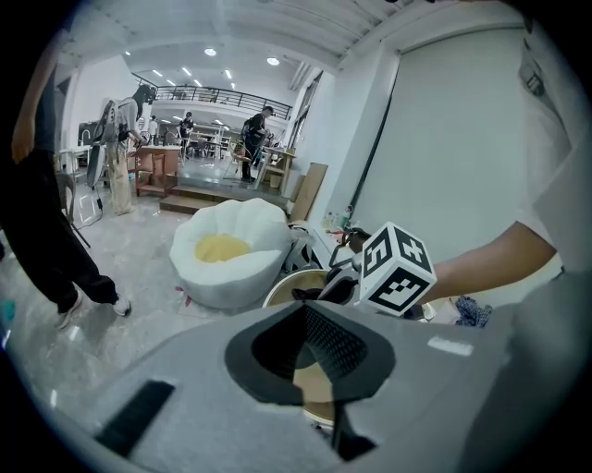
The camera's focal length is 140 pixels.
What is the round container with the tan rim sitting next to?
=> It is next to the white, petal-shaped chair with a yellow seat.
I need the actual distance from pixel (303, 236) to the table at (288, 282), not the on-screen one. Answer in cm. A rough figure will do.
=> 62 cm
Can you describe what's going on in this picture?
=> A wide-angle view from a gripper shows a bright indoor workspace with several people, a white petal-shaped chair with a yellow center, and an arm beside a cube with black-and-white markers.
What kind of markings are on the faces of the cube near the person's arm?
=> Black-and-white square marker patterns
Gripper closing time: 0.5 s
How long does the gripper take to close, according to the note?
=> The gripper takes 0.5 seconds to close.
